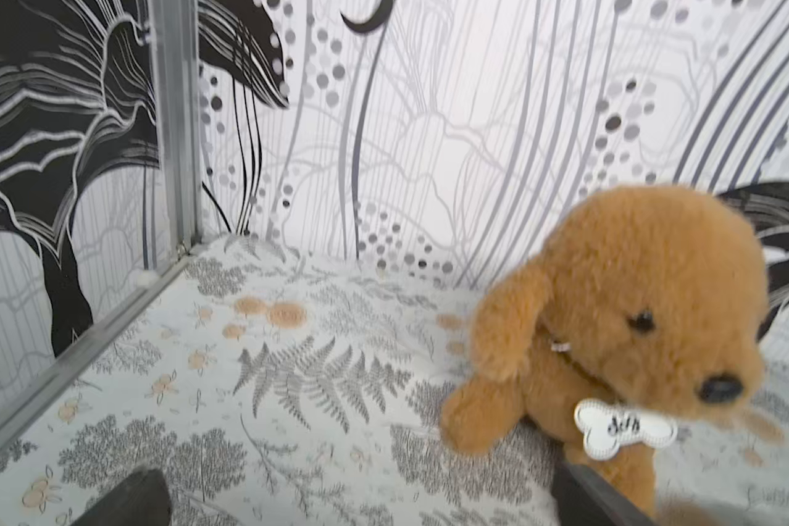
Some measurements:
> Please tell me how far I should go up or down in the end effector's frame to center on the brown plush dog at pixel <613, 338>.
Down: 61 millimeters.
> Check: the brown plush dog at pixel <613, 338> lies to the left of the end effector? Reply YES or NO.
NO.
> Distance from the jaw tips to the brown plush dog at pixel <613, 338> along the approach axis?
126 millimeters.
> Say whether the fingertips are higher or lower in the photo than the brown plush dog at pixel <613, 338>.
Lower.
